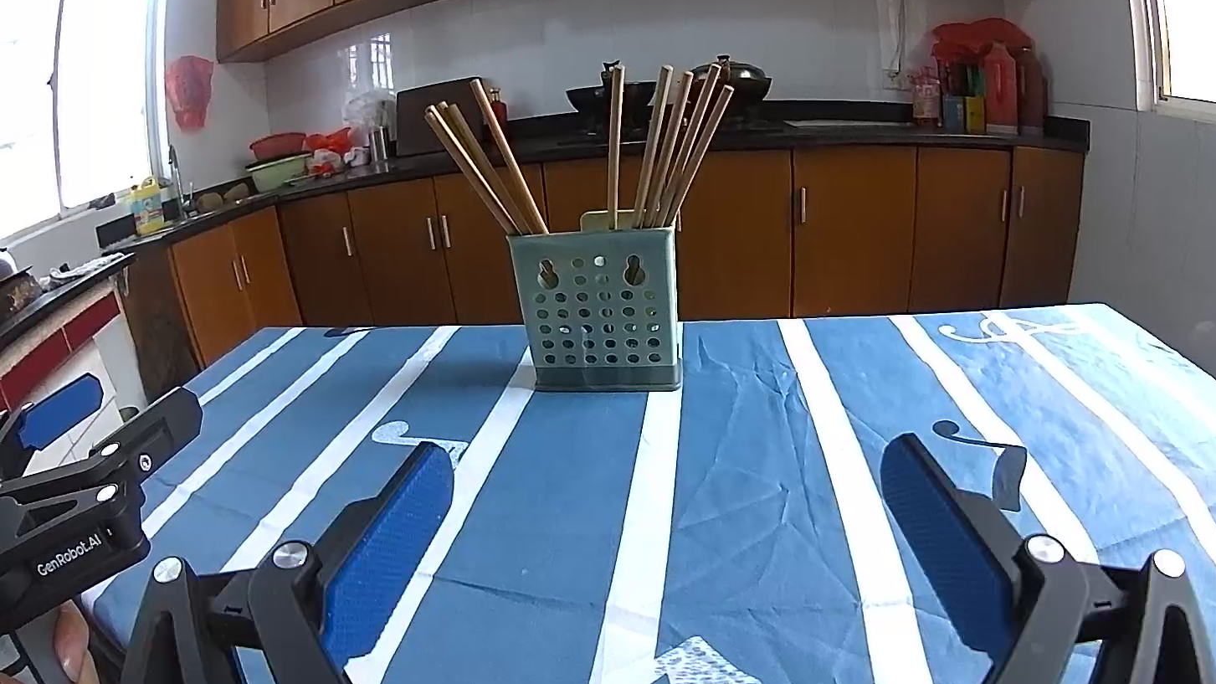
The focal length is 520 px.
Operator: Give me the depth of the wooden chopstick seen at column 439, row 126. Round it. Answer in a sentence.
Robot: I'd estimate 33 cm.
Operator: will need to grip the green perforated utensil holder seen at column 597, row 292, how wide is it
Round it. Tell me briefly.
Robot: Approximately 13 cm.
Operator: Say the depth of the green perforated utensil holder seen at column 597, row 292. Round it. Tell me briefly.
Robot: Roughly 41 cm from the viewpoint.
